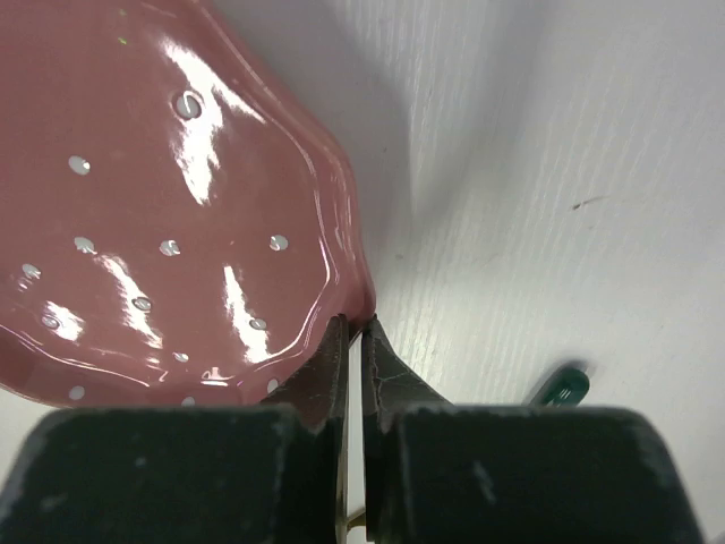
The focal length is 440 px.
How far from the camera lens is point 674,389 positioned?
18.1 cm

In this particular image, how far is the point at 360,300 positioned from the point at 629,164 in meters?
0.090

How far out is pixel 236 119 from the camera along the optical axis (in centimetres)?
11.7

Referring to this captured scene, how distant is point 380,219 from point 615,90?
0.074 meters

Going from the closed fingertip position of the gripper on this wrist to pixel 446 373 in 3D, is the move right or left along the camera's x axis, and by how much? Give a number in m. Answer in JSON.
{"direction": "right", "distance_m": 0.038}

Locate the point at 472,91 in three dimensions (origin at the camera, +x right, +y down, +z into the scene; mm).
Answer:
(29, -48, 117)

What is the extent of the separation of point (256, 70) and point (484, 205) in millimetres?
76

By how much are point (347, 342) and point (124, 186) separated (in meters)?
0.078

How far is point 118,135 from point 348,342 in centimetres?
8.3

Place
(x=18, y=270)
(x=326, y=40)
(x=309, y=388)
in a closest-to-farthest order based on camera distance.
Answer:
(x=309, y=388) → (x=326, y=40) → (x=18, y=270)

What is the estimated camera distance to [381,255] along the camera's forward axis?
0.507ft

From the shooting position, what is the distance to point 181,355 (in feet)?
0.552

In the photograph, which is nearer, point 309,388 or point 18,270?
point 309,388

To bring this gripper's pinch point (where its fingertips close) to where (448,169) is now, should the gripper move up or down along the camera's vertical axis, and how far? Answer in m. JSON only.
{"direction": "up", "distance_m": 0.048}

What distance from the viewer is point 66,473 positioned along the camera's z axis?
0.102 ft

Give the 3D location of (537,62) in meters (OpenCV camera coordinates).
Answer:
(0.044, -0.053, 0.111)

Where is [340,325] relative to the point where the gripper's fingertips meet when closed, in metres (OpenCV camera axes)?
(-0.005, -0.001, -0.016)

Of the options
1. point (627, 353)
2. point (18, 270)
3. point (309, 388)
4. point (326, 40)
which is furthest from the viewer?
point (627, 353)

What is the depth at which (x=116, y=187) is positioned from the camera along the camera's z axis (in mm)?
127

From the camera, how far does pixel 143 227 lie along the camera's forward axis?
13.5cm

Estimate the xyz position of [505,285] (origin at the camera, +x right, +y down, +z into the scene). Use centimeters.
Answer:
(5.1, 0.4, 15.7)

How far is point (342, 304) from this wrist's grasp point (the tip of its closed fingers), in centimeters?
0.8

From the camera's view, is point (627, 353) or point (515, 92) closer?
point (515, 92)

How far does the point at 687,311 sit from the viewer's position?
155mm

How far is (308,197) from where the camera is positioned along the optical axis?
5.14 inches

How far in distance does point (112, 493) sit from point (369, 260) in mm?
129

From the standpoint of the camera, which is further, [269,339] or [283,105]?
[269,339]
